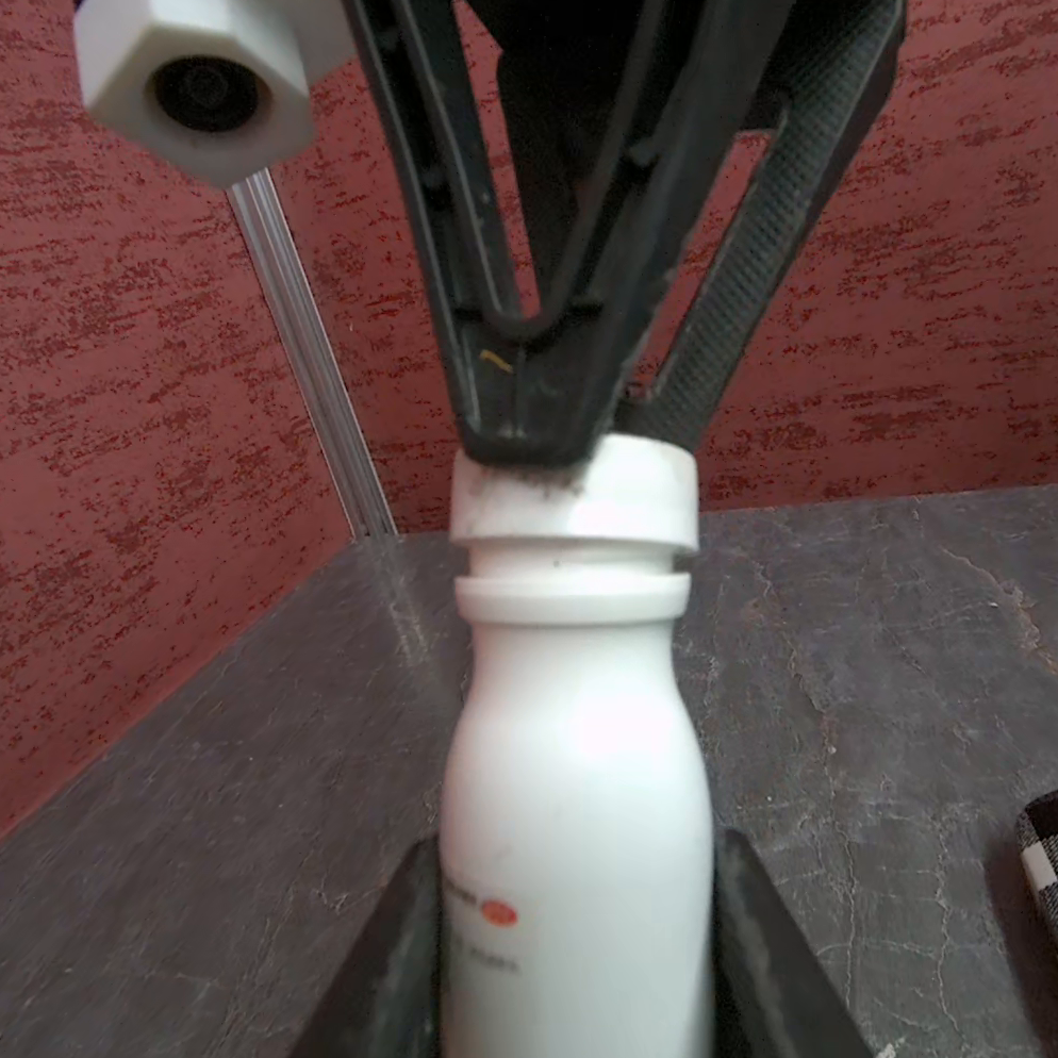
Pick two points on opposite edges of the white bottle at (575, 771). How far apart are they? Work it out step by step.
True size ≈ 3.0 cm
Opposite edges: (445, 773), (703, 771)
Size in the image = √((703 − 445)² + (773 − 771)²) = 258 px
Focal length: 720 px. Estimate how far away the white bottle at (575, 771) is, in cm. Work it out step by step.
Depth = focal length × true size / size in the image = 720 × 3.0 / 258 = 8.4 cm
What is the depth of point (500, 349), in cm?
8.1
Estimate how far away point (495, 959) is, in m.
0.076
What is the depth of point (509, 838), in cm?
7.7
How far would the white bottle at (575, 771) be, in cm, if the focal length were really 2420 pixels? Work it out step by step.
Depth = focal length × true size / size in the image = 2420 × 3.0 / 258 = 28.1 cm
